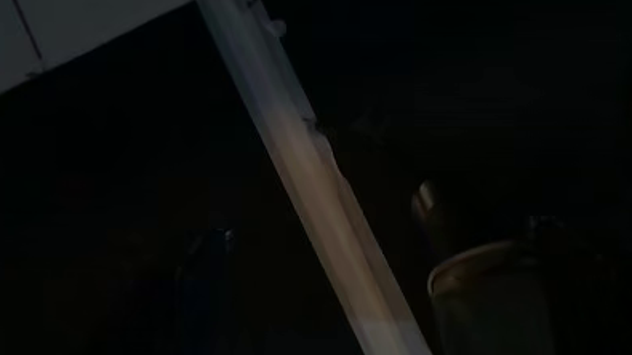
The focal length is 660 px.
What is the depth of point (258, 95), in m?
0.64
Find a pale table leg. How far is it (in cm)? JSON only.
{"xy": [328, 231], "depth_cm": 64.0}
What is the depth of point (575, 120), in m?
0.63
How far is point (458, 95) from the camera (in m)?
0.63
